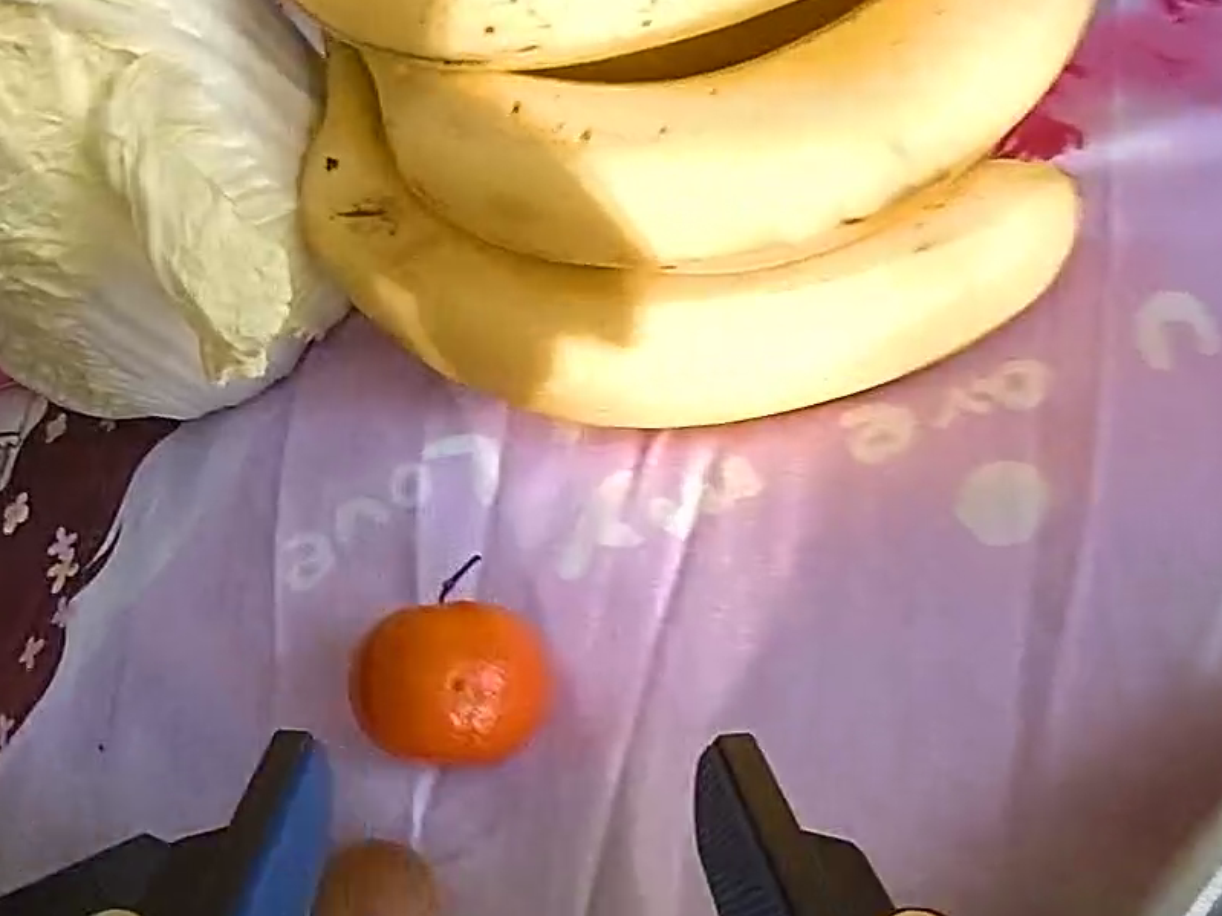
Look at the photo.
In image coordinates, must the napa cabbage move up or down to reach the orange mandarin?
down
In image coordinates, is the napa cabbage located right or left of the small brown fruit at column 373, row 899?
left
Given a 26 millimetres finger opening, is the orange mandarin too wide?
Yes
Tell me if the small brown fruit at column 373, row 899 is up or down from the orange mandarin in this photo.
down
